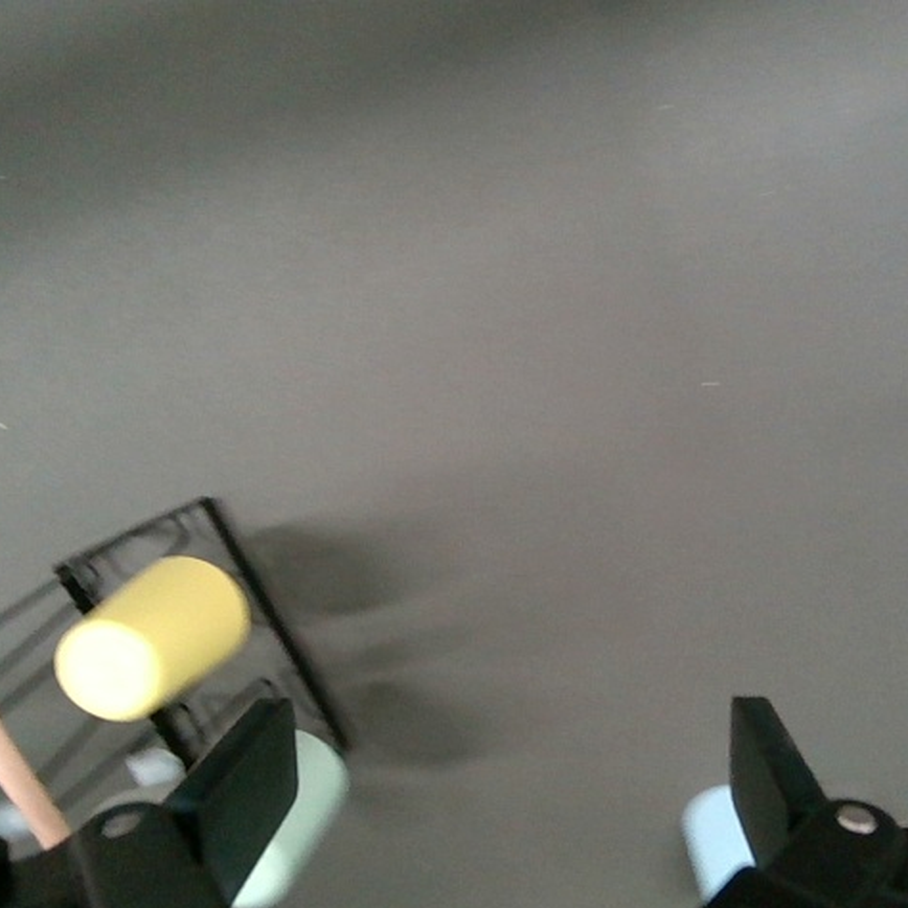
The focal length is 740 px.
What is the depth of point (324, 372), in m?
0.498
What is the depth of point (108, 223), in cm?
47.8
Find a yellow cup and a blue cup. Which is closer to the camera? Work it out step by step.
Yellow cup: at (150, 636), depth ≈ 40.4 cm
Blue cup: at (707, 843), depth ≈ 54.7 cm
Comparison: 40.4 < 54.7
Closer: yellow cup
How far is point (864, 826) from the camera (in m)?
0.102
